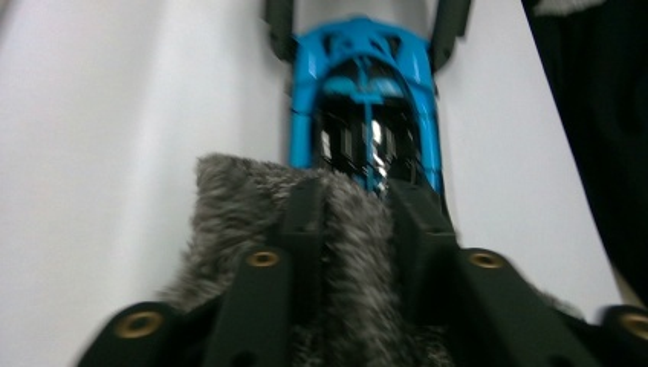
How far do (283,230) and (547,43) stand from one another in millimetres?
340

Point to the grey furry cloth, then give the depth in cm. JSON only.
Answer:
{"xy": [252, 207], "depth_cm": 10.0}

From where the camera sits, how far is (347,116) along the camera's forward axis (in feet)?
0.468

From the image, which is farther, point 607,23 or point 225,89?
point 607,23

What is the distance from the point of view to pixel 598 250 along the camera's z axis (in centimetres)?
14.9

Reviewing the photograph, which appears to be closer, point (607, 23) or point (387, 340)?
point (387, 340)

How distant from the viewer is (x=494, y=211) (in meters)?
0.155

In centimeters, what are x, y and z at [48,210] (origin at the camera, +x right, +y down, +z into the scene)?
(-12.9, 1.2, 15.4)

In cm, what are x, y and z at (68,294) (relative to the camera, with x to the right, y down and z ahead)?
(-11.1, 4.8, 14.2)

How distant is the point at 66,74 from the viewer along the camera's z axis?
0.177m

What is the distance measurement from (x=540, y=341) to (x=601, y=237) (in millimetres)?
258

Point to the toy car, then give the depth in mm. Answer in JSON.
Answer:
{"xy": [367, 98], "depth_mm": 143}

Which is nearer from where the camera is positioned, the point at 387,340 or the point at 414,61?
the point at 387,340

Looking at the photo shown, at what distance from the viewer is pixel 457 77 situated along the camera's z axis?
0.584 feet

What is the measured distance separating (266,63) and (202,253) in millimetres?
119

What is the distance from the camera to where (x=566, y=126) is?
0.253 meters

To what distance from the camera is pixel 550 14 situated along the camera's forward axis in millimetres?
331

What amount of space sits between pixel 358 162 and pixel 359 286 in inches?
2.55

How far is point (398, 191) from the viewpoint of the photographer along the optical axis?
0.094m
